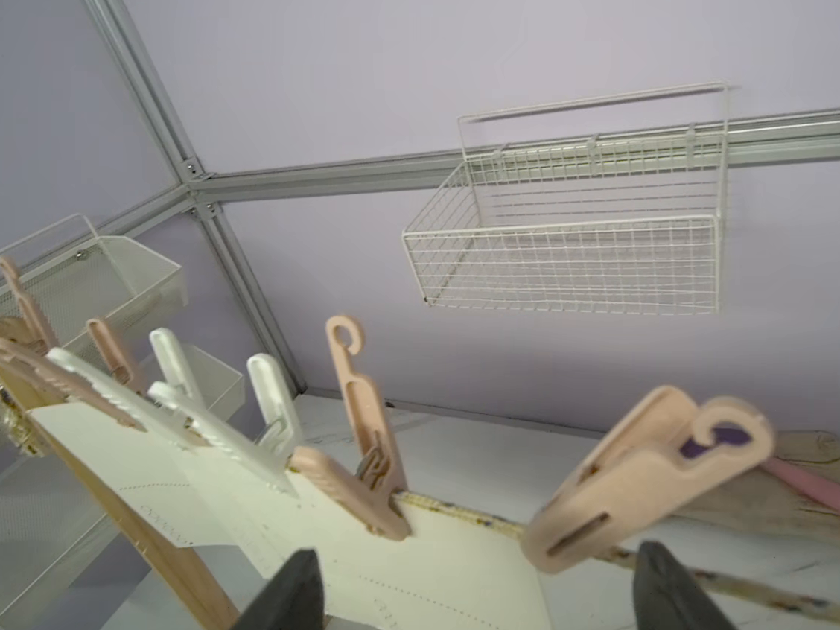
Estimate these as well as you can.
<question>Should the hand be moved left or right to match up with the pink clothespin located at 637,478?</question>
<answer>right</answer>
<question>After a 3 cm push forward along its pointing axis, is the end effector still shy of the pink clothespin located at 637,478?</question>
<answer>no</answer>
